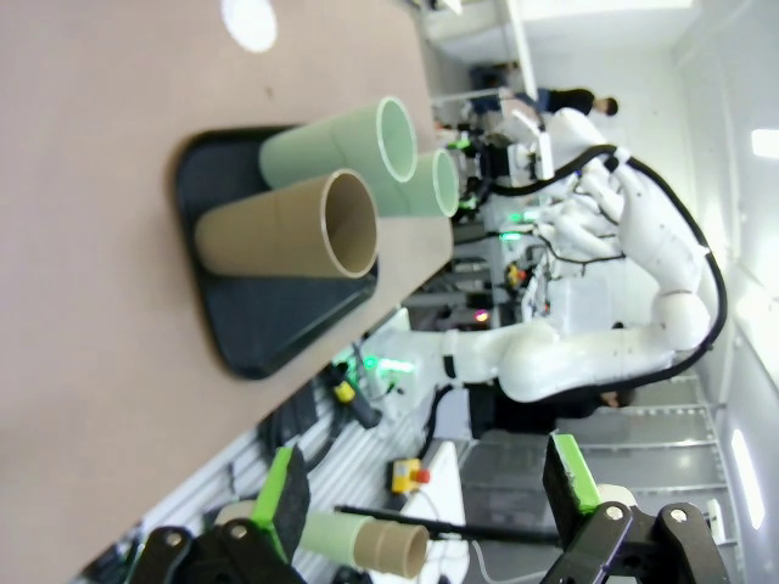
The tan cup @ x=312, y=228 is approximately 2.8 inches in width.
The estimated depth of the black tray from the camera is 18.9 inches.
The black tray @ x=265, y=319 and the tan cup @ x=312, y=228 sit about 7.9 inches from each other.
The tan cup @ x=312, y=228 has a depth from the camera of 12.3 inches.
